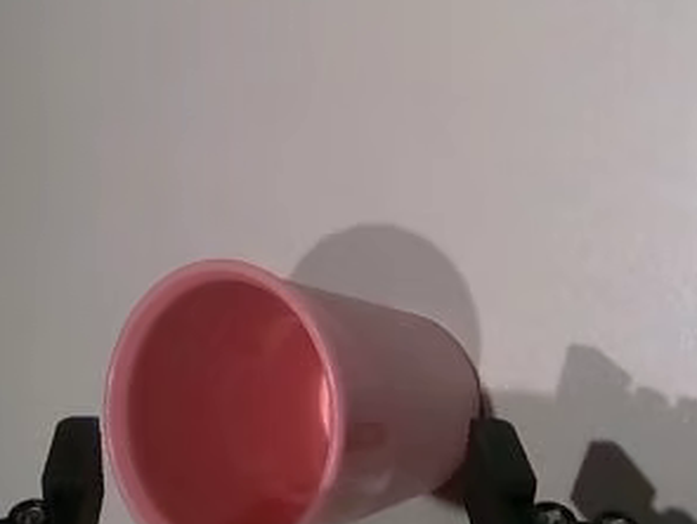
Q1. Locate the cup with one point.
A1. (282, 423)

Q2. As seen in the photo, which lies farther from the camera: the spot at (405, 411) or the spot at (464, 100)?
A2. The spot at (464, 100).

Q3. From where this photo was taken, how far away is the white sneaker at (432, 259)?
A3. Not in view.

